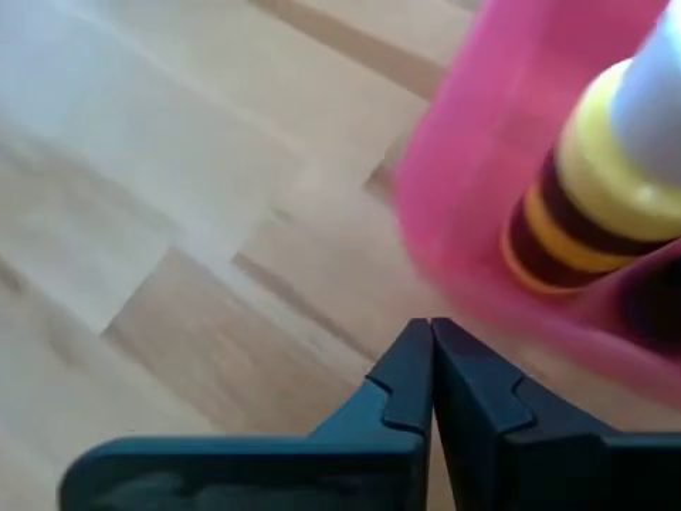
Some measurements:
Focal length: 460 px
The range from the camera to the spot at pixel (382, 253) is 6in.
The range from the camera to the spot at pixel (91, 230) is 7in.
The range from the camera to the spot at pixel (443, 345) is 3in.
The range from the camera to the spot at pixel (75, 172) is 7in.
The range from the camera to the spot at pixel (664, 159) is 3in.
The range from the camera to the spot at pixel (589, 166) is 3in.
